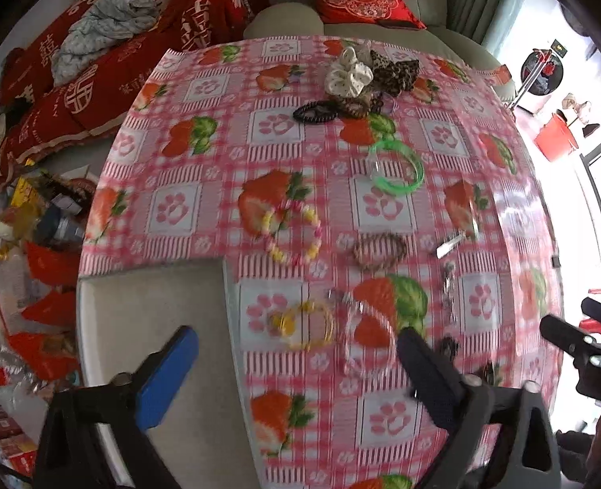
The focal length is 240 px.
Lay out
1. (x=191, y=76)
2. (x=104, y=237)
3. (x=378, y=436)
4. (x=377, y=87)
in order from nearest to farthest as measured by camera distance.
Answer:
(x=378, y=436) < (x=104, y=237) < (x=377, y=87) < (x=191, y=76)

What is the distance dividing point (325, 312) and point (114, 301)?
0.258m

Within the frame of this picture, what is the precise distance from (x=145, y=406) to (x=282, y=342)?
7.27 inches

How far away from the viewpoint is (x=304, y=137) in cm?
30.3

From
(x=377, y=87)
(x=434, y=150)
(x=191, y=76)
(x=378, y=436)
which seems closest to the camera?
(x=378, y=436)

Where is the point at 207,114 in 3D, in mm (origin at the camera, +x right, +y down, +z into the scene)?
(-145, -207, 325)

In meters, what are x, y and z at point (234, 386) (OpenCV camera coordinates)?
(-0.068, 0.144, 0.214)

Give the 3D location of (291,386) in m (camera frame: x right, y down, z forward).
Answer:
(-0.008, 0.143, 0.219)

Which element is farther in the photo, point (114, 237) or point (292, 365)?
point (114, 237)

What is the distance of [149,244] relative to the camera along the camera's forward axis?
0.265m

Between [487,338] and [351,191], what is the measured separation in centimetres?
25.5

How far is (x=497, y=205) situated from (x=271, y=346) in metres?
0.366

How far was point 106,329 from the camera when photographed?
22.4 centimetres

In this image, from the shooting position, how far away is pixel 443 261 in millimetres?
254

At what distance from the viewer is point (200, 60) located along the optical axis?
37.8 cm

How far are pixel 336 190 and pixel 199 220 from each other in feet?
0.544

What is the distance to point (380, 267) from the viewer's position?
0.830ft

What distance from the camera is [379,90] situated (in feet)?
1.079

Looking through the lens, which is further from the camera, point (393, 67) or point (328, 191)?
point (393, 67)

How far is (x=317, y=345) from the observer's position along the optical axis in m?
0.231

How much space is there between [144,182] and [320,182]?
248 millimetres

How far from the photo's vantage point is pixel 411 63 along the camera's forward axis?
32.2 cm
